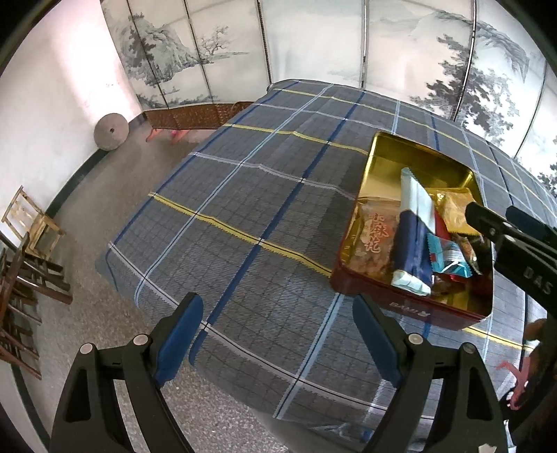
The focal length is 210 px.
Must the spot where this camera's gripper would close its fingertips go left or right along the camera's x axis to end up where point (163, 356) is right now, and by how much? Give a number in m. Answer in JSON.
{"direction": "left", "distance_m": 0.041}

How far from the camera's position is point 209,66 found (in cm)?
98.1

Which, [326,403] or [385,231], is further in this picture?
[385,231]

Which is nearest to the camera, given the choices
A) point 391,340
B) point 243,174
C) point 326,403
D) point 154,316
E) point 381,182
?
point 391,340

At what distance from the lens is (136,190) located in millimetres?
1343

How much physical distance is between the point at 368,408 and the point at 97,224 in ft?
6.071

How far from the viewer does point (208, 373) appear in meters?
0.170

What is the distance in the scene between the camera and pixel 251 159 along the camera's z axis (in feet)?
1.062

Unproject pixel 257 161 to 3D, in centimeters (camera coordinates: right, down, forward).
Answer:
(-3.2, -11.7, 31.9)

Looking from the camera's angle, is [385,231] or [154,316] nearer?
[385,231]

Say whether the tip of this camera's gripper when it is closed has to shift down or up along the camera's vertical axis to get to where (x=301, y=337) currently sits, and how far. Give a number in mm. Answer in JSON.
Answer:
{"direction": "down", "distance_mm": 55}

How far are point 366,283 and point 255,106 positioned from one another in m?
0.467

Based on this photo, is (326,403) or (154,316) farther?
(154,316)

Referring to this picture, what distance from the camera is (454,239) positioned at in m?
0.171

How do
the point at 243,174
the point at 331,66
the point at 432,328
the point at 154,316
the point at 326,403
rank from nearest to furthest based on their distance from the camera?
the point at 326,403 → the point at 432,328 → the point at 154,316 → the point at 243,174 → the point at 331,66

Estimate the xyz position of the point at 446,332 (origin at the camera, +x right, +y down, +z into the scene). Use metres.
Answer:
(0.178, 0.101, 0.157)

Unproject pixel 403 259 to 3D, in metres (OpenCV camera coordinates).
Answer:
(0.100, 0.018, 0.149)

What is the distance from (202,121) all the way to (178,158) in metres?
0.347

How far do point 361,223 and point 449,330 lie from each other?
156 mm

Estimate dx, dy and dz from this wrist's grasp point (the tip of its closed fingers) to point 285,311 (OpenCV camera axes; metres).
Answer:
(0.008, 0.035, 0.063)

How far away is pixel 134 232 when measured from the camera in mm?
266

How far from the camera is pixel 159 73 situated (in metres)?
1.093

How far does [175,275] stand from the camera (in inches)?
8.87

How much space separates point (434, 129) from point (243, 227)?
496mm

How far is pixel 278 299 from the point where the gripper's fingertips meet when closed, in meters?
0.074

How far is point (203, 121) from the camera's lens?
1.433 meters

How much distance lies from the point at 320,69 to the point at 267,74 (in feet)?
0.974
